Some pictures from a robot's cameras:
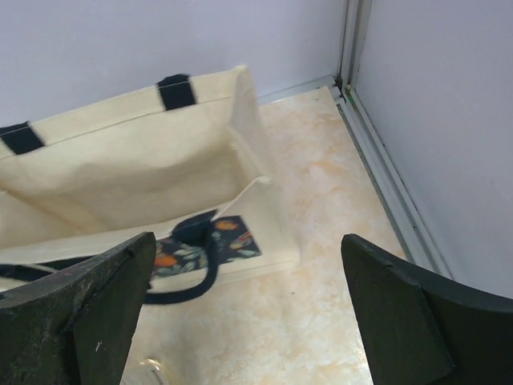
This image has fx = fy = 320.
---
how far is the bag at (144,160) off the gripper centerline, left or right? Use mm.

Left by 128mm.

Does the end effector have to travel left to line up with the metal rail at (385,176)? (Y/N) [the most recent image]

N.

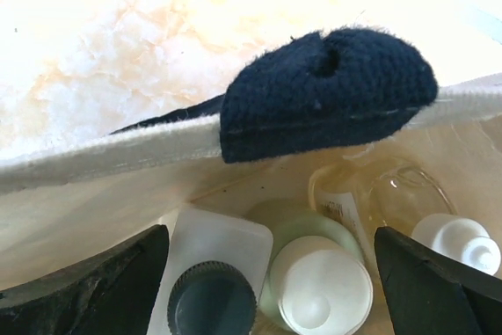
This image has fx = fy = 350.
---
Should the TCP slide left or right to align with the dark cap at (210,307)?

Left.

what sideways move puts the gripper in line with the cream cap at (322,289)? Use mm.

Right by 24mm.

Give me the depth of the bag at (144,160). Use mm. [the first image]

371mm.

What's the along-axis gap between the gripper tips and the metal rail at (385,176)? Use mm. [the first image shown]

285mm.

